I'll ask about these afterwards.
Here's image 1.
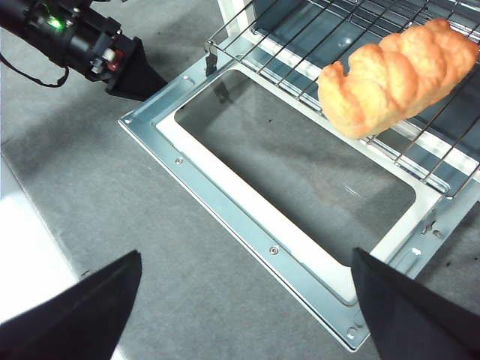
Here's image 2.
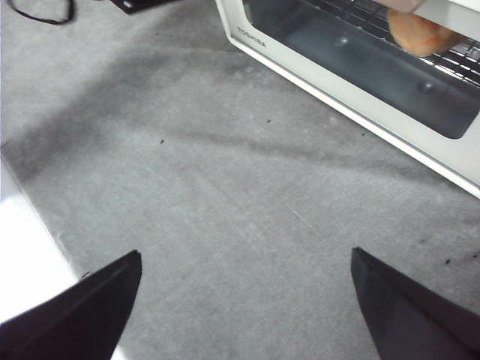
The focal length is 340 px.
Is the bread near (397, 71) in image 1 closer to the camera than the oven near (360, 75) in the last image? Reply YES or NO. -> YES.
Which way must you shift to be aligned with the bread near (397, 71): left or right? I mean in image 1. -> Right.
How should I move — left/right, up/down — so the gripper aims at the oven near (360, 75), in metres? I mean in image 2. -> Right 0.119 m; up 0.045 m.
